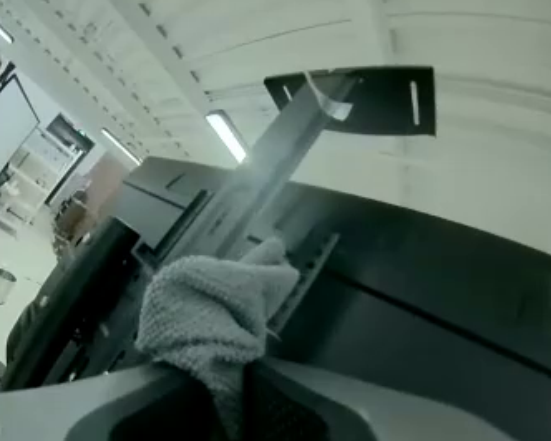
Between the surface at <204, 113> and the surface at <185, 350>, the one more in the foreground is the surface at <185, 350>.
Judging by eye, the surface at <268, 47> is 1.51 meters from the camera.
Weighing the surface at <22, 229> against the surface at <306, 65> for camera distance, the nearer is the surface at <306, 65>.
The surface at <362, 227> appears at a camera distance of 0.30 meters.
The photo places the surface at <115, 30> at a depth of 1.85 meters.
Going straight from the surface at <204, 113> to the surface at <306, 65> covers 1.22 meters.
